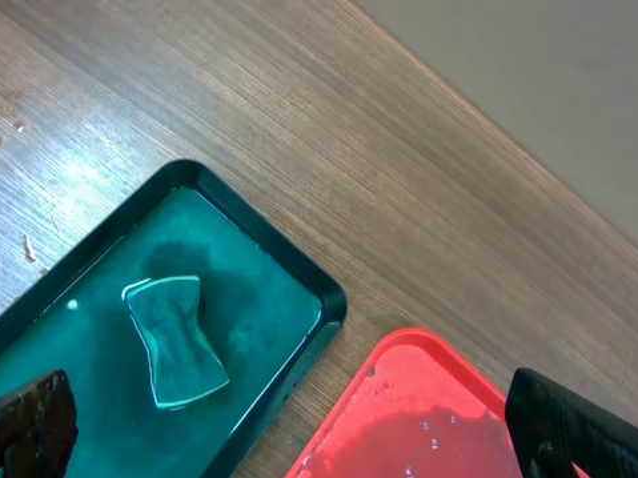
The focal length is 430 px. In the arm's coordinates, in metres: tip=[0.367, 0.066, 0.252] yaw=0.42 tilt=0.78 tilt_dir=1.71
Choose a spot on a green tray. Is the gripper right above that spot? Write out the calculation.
Green tray: at (259, 313)
Where the gripper would land: (205, 374)
Offset right in the image ≈ 0.044 m
Offset up in the image ≈ 0.048 m
Image right, in the arm's axes = (cos(yaw), sin(yaw)) = (cos(0.42), sin(0.42)) = (0.913, 0.408)
Image up, in the arm's axes = (-sin(yaw), cos(yaw)) = (-0.408, 0.913)
Move = offset right * image right + offset up * image up = 0.044 * (0.913, 0.408) + 0.048 * (-0.408, 0.913) = (0.021, 0.062) m
Goal = tip + move = (0.367, 0.066) + (0.021, 0.062) = (0.388, 0.128) m
Distance to move = sqrt(0.021^2 + 0.062^2) = 0.065 m
Lined up (within 0.02 m)? 0.065 >= 0.02, so no
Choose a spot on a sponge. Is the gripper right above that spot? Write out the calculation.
Sponge: at (175, 338)
Where the gripper would land: (205, 374)
Offset right in the image ≈ -0.023 m
Offset up in the image ≈ 0.025 m
Image right, in the arm's axes = (cos(yaw), sin(yaw)) = (cos(0.42), sin(0.42)) = (0.913, 0.408)
Image up, in the arm's axes = (-sin(yaw), cos(yaw)) = (-0.408, 0.913)
Move = offset right * image right + offset up * image up = -0.023 * (0.913, 0.408) + 0.025 * (-0.408, 0.913) = (-0.031, 0.013) m
Goal = tip + move = (0.367, 0.066) + (-0.031, 0.013) = (0.336, 0.079) m
Distance to move = sqrt((-0.031)^2 + 0.013^2) = 0.034 m
Lined up (within 0.02 m)? 0.034 >= 0.02, so no
